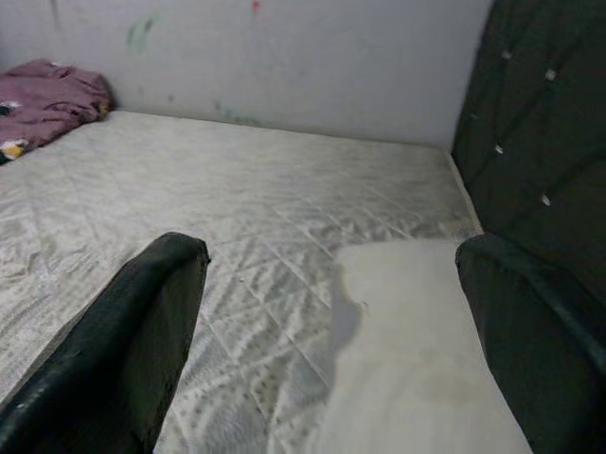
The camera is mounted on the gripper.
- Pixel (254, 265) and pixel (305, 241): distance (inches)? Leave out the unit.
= 5.0
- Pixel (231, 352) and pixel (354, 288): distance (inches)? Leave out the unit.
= 8.0
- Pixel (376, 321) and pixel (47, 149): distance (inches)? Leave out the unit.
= 44.3
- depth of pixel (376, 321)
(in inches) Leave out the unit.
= 17.9
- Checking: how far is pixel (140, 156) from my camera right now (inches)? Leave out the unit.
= 44.0
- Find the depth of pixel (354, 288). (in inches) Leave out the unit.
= 21.2
